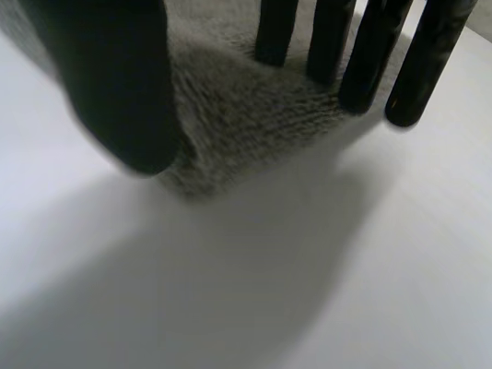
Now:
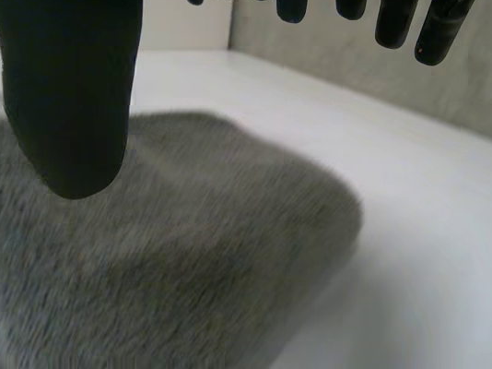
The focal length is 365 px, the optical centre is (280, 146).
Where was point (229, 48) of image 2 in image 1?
out of view
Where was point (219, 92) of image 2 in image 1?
out of view
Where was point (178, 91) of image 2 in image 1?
out of view
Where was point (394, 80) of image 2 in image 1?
out of view
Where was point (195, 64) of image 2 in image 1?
out of view
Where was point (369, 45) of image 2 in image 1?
out of view
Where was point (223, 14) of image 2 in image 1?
out of view
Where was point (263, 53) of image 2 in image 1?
out of view
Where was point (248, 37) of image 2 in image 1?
out of view
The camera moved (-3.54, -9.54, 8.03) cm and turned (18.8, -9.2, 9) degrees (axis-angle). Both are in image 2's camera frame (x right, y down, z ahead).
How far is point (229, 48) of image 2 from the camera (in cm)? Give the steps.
Match in image 1: out of view, so can't triangulate
Depth by eye ≈ 96.4 cm
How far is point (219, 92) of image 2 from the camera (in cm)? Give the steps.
Match in image 1: out of view, so can't triangulate
Depth by eye ≈ 64.3 cm
